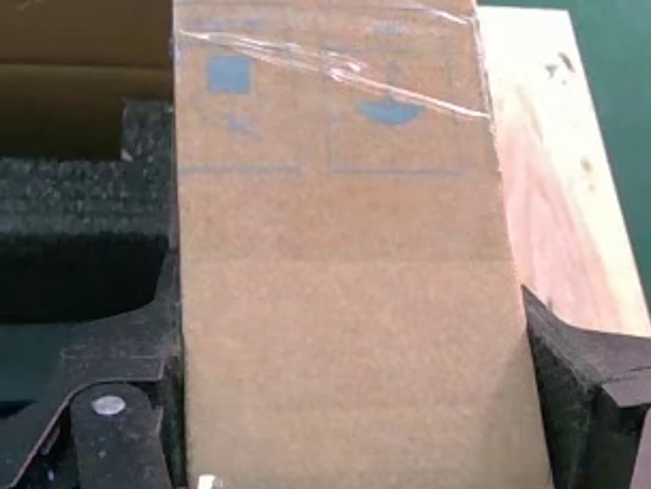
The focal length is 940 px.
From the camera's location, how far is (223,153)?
0.460 feet

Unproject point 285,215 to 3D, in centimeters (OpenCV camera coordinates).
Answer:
(-0.6, -0.4, 13.8)

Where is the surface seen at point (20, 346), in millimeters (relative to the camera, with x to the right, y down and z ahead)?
(-143, 48, 430)

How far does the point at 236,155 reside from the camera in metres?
0.140

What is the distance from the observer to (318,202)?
14.0 cm

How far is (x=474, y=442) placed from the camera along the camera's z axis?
12.9 cm

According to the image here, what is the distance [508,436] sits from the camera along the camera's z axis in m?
0.130

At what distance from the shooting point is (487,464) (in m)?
0.128

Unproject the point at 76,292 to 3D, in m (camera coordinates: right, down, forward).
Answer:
(-0.114, 0.022, 0.420)

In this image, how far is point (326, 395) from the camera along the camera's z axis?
0.129m

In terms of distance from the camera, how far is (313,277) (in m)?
0.135

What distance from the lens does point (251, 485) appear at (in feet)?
0.402
